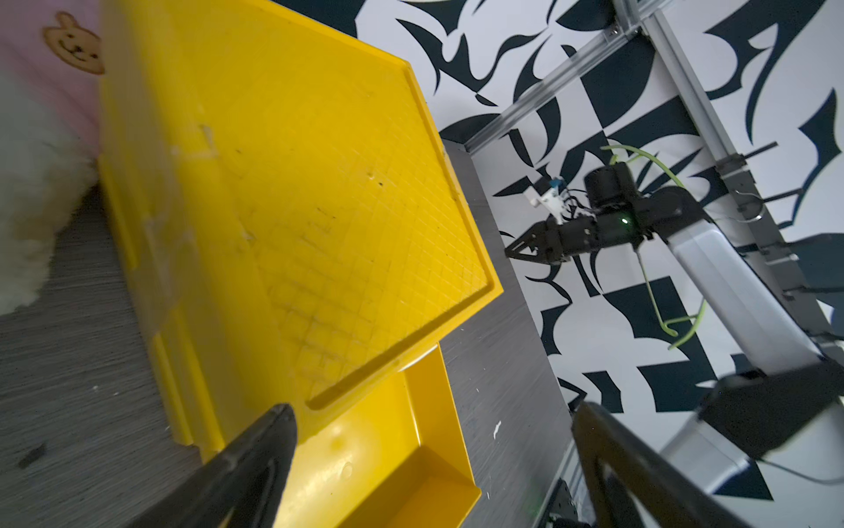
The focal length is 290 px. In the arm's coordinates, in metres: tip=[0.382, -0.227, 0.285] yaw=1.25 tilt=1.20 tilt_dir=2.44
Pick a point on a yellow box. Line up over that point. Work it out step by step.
Yellow box: at (303, 254)
Where the gripper would land: (353, 429)
Gap right in the image ≈ -0.038 m
Gap up in the image ≈ 0.064 m
Image right, in the arm's axes = (cos(yaw), sin(yaw)) = (cos(1.25), sin(1.25)) = (0.315, 0.949)
Image up, in the arm's axes = (-sin(yaw), cos(yaw)) = (-0.949, 0.315)
Move = gap right × image right + gap up × image up = -0.038 × (0.315, 0.949) + 0.064 × (-0.949, 0.315) = (-0.073, -0.016) m
Goal = tip + move = (0.382, -0.227) + (-0.073, -0.016) = (0.309, -0.243) m
Length of the move = √((-0.073)² + (-0.016)²) = 0.075 m
Lined up to begin with (within 0.02 m)? 0.075 ≥ 0.02, so no
